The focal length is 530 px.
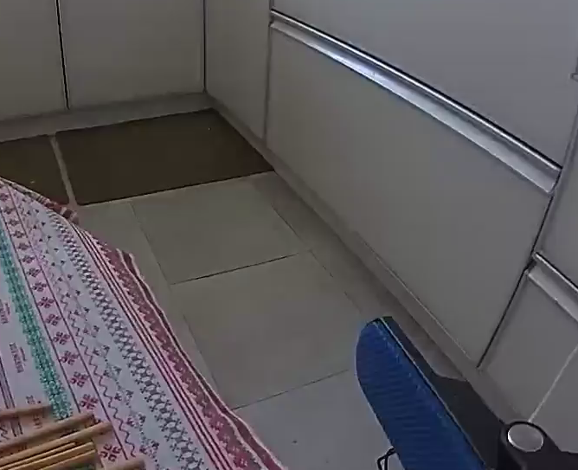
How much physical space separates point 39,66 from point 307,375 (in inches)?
40.56

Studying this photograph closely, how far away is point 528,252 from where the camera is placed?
0.632m

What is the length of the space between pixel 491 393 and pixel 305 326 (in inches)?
13.42

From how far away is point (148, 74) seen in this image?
4.615 ft

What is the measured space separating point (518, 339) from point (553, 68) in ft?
1.124

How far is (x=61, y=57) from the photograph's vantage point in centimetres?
125.1

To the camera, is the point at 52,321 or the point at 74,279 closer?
the point at 52,321

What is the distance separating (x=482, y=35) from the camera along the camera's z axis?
24.03 inches

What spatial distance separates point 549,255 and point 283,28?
70.8 centimetres

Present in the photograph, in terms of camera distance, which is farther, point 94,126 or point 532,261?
point 94,126

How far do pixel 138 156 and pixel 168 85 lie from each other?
0.261 meters

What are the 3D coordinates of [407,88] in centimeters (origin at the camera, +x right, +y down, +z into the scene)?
(18.6, -21.2, 77.5)

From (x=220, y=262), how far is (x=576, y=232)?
0.674 meters

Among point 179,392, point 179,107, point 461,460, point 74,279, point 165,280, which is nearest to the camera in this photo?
point 461,460

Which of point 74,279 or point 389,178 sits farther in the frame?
point 389,178

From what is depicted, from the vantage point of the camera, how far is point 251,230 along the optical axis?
44.43 inches

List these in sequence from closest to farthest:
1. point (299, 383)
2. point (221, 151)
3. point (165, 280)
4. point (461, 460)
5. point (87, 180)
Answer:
point (461, 460)
point (299, 383)
point (165, 280)
point (87, 180)
point (221, 151)

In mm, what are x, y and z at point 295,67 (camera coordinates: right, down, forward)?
(22, -334, 1043)

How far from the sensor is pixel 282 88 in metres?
1.117

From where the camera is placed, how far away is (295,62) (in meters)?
1.039

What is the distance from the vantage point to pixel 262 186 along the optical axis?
4.196 ft

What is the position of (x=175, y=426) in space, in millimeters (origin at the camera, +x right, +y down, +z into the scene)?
(-89, 165, 430)

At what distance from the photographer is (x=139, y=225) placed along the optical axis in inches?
43.18
